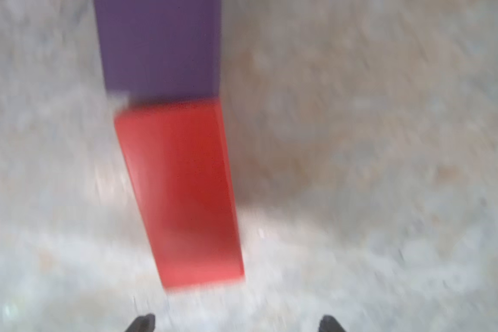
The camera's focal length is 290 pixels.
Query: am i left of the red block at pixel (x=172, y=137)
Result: no
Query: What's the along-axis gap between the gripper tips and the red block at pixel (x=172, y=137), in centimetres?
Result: about 1.1 cm
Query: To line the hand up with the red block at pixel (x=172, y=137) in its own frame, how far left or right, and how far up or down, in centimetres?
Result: left: 1.8 cm / up: 5.7 cm
